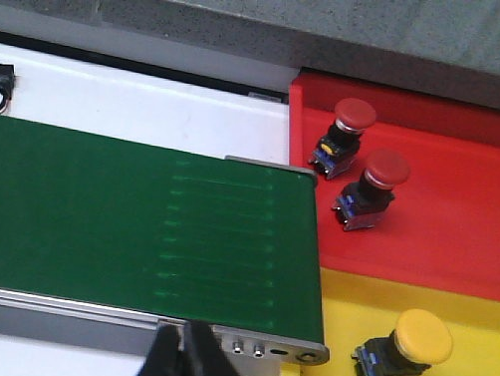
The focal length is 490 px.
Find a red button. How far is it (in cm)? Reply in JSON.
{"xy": [354, 112], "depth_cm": 44.5}
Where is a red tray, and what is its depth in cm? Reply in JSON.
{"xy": [437, 239], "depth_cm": 46.8}
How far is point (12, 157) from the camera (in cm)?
37.0
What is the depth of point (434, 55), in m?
0.489
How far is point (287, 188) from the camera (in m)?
0.392
